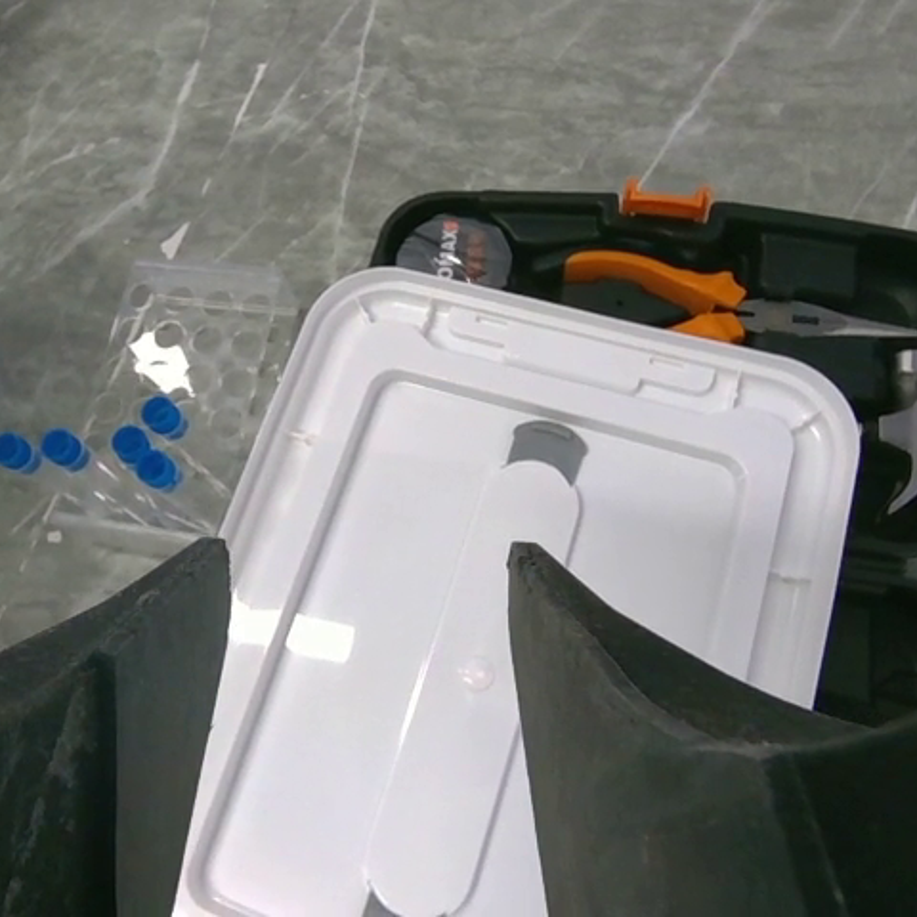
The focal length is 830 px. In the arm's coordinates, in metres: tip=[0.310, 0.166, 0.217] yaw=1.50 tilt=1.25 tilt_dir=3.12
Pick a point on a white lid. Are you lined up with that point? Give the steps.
White lid: pixel (362, 816)
Spot straight below the gripper: (455, 674)
Gap right in the image ≈ -0.035 m
Gap up in the image ≈ -0.049 m
Image right, in the arm's axes = (cos(yaw), sin(yaw)) = (cos(1.50), sin(1.50)) = (0.071, 0.997)
Image up, in the arm's axes = (-sin(yaw), cos(yaw)) = (-0.997, 0.071)
Move = gap right * image right + gap up * image up = -0.035 * (0.071, 0.997) + (-0.049) * (-0.997, 0.071) = (0.046, -0.038) m
New position = tip + move = (0.310, 0.166) + (0.046, -0.038) = (0.356, 0.128) m
Length of the move = sqrt(0.046^2 + (-0.038)^2) = 0.060 m
Lined up (within 0.02 m)? 0.060 >= 0.02, so no
